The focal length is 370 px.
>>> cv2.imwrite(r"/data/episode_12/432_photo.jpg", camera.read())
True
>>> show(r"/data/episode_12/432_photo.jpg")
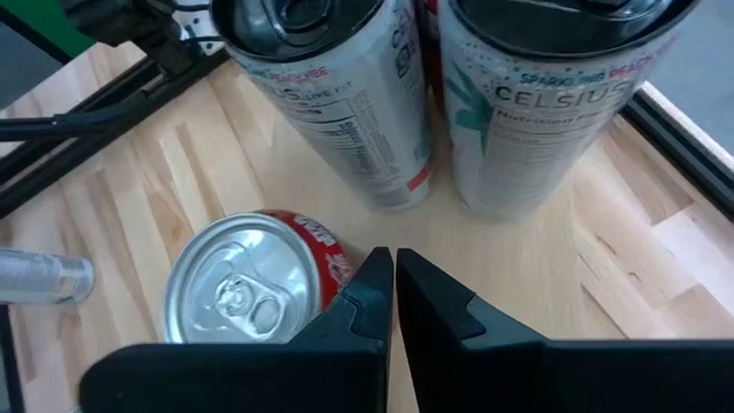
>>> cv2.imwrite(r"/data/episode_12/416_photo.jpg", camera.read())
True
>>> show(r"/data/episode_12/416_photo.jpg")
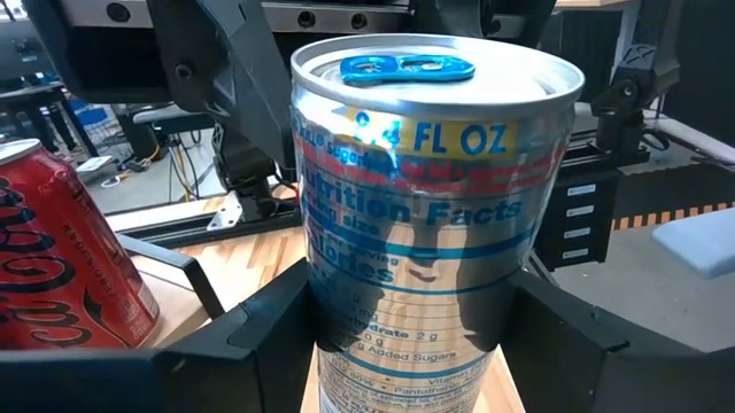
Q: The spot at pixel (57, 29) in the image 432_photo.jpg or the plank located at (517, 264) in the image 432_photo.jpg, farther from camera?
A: spot at pixel (57, 29) in the image 432_photo.jpg
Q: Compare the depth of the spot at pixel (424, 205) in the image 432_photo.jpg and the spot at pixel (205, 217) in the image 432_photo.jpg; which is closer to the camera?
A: spot at pixel (424, 205) in the image 432_photo.jpg
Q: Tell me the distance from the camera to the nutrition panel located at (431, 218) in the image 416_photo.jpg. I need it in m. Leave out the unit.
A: 0.062
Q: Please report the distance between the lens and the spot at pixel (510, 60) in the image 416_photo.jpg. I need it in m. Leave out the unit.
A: 0.078
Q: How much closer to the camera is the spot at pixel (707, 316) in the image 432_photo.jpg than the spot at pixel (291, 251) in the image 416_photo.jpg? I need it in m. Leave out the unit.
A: 0.248
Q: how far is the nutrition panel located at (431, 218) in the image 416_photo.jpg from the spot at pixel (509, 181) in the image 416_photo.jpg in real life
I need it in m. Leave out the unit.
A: 0.014
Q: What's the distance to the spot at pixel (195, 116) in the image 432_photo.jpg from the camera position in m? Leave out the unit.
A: 0.490
